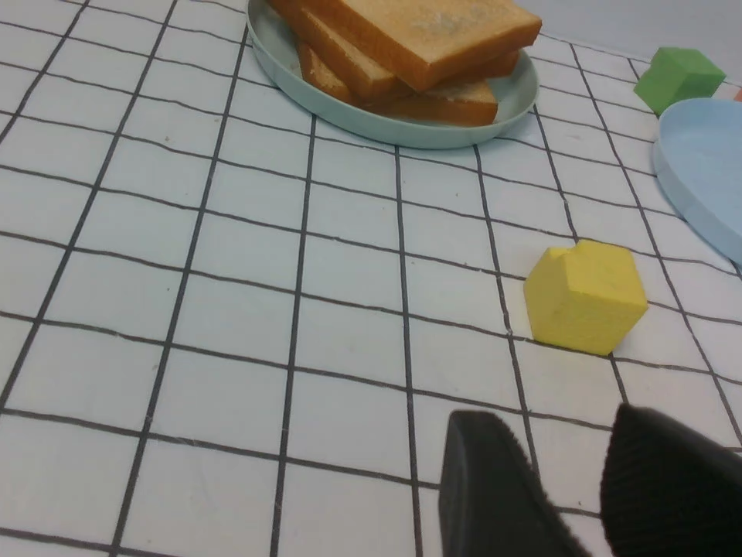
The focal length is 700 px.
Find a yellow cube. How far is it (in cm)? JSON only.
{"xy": [584, 298], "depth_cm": 28.8}
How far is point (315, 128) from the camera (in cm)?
38.3
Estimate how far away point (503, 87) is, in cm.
44.7
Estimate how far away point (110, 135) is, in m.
0.339
